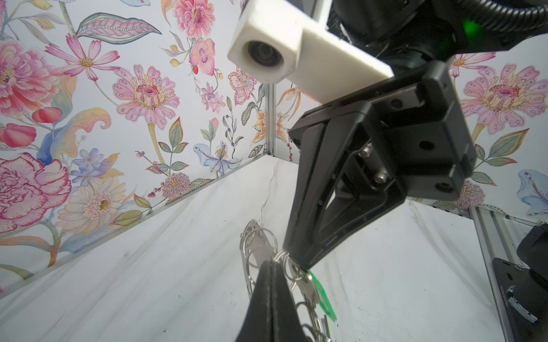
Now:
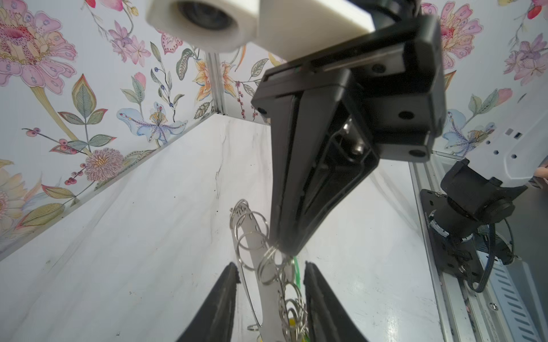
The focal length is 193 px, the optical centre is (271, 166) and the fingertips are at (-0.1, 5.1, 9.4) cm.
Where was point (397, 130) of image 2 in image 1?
[421, 163]
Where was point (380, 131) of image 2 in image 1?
[404, 164]
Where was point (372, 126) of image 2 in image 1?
[396, 158]
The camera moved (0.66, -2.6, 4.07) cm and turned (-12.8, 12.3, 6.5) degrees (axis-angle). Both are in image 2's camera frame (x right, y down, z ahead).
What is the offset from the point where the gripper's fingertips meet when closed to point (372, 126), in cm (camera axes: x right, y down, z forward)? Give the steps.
In image 1: (396, 158)
Lens distortion: small, but non-square pixels can throw off triangulation
Depth ≈ 11.1 cm
Right of the camera ≈ 5.9 cm
Down from the camera ≈ -2.1 cm
From the fingertips = (right, down, depth) − fingertips = (5.9, -2.1, 11.1) − (-0.1, 5.1, 9.4) = (6.0, -7.2, 1.7) cm
Would closing now pinch that exact spot? no
